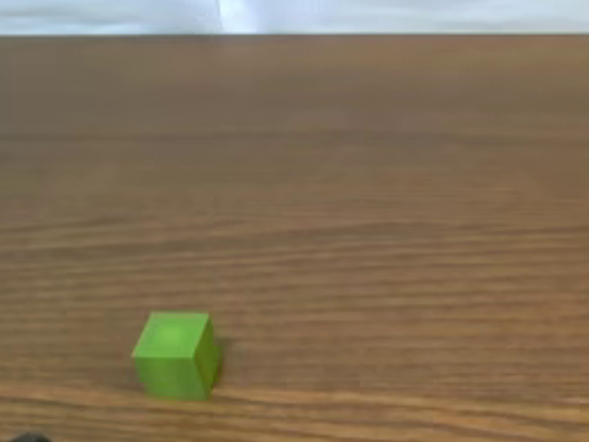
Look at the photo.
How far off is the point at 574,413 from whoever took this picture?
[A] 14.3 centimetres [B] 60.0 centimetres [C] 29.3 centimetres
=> C
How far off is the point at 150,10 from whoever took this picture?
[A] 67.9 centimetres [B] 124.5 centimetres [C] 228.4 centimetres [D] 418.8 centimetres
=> A
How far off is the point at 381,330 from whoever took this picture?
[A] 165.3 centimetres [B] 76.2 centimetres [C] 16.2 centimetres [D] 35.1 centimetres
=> D
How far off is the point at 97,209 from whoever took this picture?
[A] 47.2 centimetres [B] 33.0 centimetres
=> A
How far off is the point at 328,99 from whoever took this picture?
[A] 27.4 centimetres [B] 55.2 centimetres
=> B
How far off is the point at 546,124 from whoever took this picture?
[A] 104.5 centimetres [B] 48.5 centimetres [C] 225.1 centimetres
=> B
